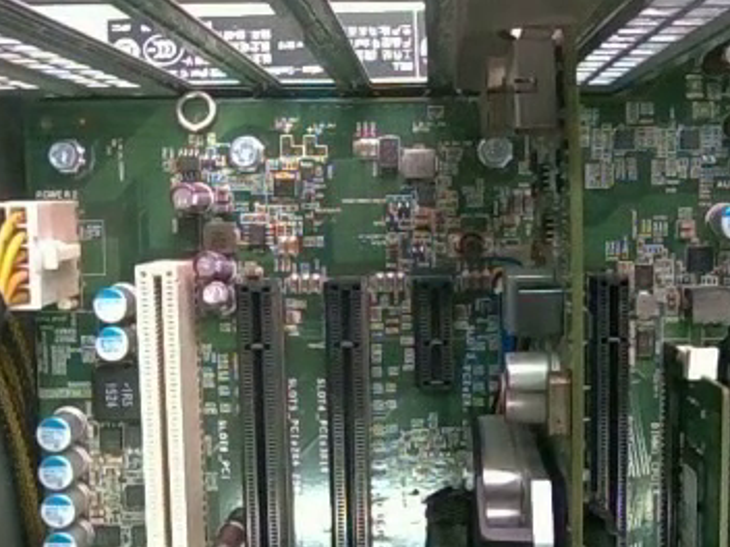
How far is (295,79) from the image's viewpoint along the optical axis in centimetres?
18.0

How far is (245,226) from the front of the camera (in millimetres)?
195

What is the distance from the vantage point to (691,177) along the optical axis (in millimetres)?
186

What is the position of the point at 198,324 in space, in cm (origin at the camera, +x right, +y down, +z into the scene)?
(-3.8, 1.2, 19.5)

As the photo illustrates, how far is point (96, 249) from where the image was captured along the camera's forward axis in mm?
198

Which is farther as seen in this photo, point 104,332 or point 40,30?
point 104,332

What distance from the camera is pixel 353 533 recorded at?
19.9cm

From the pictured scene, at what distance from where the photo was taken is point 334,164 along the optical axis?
0.192m

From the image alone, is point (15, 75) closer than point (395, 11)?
Yes

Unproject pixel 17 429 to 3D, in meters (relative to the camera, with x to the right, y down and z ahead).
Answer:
(-0.079, 0.036, 0.198)

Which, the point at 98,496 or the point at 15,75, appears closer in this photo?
the point at 15,75

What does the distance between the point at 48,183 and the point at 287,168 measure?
55 millimetres

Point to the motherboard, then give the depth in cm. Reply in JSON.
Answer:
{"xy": [345, 202], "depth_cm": 19.3}

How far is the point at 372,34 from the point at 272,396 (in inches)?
3.46

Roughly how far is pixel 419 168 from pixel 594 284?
0.049 meters

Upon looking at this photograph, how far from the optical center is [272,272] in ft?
0.641

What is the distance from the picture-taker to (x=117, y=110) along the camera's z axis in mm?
195

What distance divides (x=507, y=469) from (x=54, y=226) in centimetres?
11.6
